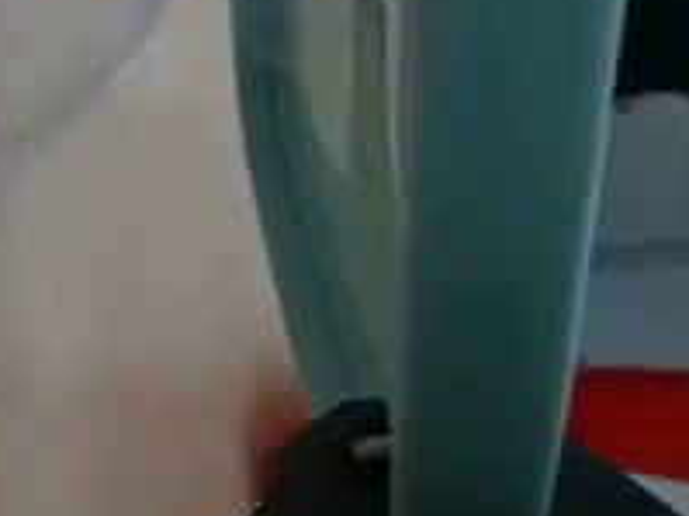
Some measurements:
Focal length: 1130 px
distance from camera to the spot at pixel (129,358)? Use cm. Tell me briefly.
The camera is 29.5 centimeters from the spot at pixel (129,358).
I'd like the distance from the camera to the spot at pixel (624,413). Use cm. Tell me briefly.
The spot at pixel (624,413) sits about 30.5 centimeters away.
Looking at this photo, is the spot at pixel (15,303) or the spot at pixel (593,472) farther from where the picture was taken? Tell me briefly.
Looks like the spot at pixel (15,303).
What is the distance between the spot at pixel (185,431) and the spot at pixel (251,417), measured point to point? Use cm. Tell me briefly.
Just about 3.4 centimeters.
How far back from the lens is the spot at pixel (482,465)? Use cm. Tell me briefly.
7.3 centimeters.
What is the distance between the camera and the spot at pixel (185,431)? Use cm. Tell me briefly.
Roughly 31.5 centimeters.
